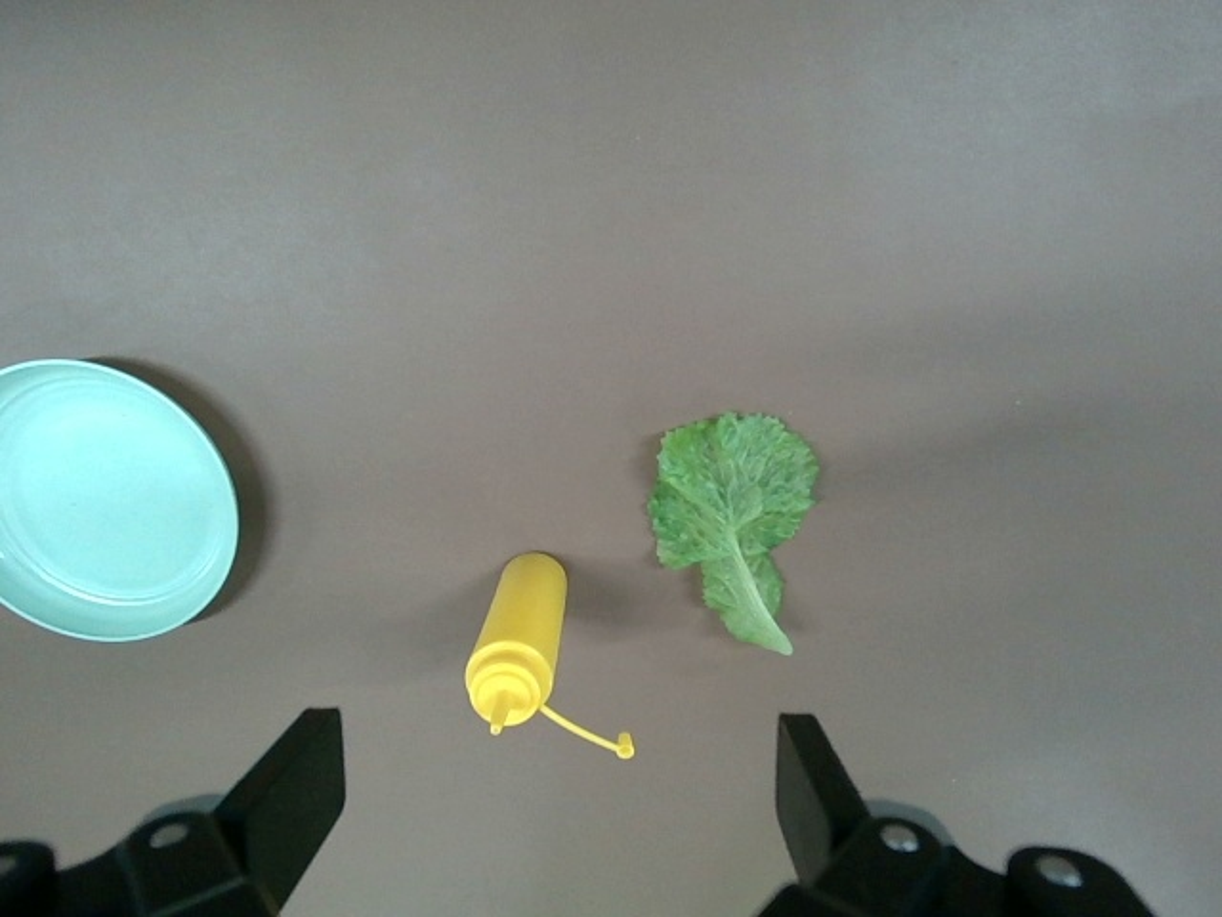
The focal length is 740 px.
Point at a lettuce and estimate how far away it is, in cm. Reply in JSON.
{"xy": [736, 507], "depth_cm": 49.6}
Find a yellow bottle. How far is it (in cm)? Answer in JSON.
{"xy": [522, 639], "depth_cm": 40.4}
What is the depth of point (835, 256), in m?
0.473
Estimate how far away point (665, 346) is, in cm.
48.8
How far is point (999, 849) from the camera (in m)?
0.597
